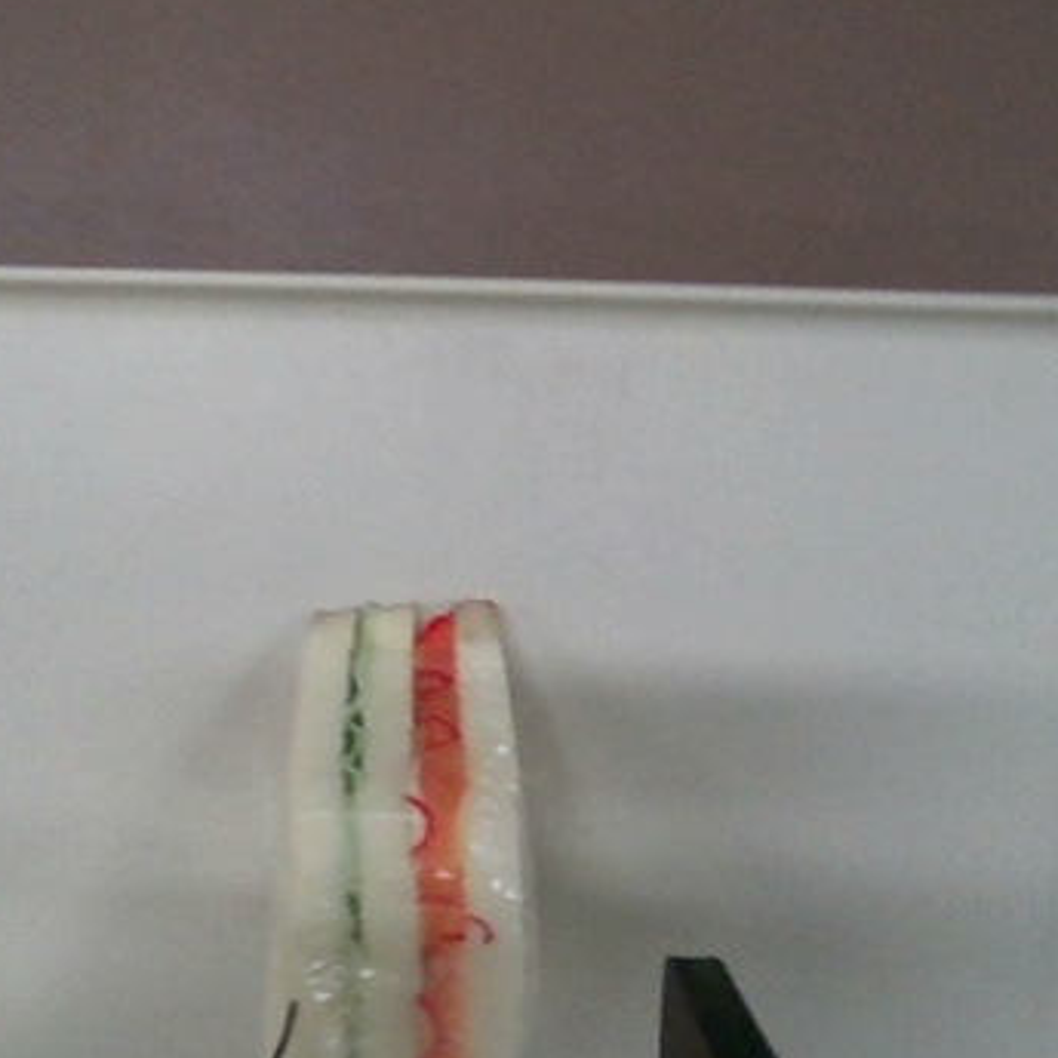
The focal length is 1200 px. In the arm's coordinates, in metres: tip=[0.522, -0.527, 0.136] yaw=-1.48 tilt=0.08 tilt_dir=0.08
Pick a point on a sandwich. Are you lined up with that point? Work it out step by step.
Sandwich: at (407, 945)
Going straight down, the gripper lands at: (347, 804)
Error right in the picture ≈ 0.012 m
Error up in the picture ≈ -0.023 m
Picture right, in the arm's axes = (cos(yaw), sin(yaw)) = (cos(-1.48), sin(-1.48)) = (0.091, -0.996)
Picture up, in the arm's axes = (-sin(yaw), cos(yaw)) = (0.996, 0.091)
Move = error right × picture right + error up × picture up = 0.012 × (0.091, -0.996) + (-0.023) × (0.996, 0.091) = (-0.022, -0.014) m
Goal = tip + move = (0.522, -0.527) + (-0.022, -0.014) = (0.500, -0.541) m
Length of the move = √((-0.022)² + (-0.014)²) = 0.026 m
Lined up (within 0.02 m)? 0.026 ≥ 0.02, so no
